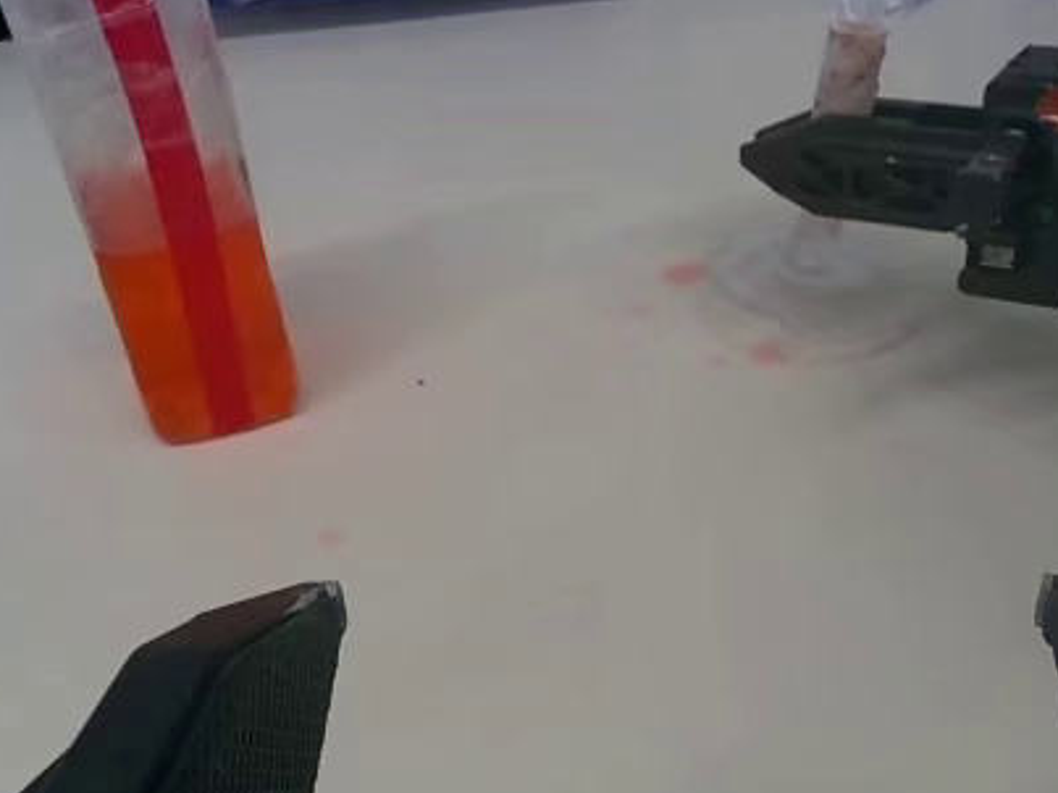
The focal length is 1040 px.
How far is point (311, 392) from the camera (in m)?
0.306
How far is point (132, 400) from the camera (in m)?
0.303
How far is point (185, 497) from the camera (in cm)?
27.2
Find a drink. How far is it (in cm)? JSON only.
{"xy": [187, 337], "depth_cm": 26.1}
